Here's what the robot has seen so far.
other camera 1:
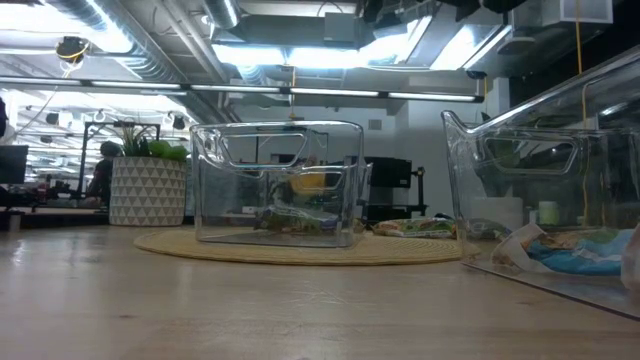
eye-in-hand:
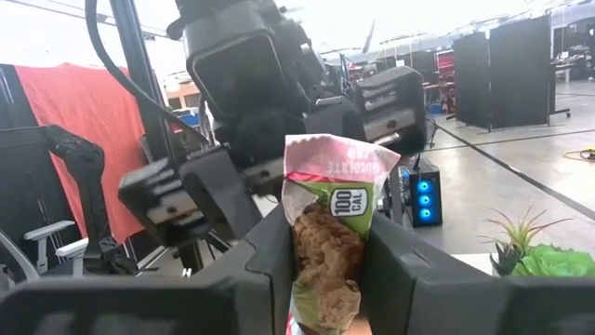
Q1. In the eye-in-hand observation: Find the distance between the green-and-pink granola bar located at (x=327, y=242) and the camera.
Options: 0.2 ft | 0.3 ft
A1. 0.3 ft

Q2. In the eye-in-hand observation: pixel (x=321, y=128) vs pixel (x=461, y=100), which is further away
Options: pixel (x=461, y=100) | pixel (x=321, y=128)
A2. pixel (x=461, y=100)

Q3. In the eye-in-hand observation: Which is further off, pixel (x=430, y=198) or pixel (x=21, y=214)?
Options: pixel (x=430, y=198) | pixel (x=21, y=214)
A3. pixel (x=430, y=198)

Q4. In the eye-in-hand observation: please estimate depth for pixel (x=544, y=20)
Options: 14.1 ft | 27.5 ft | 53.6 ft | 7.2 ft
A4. 14.1 ft

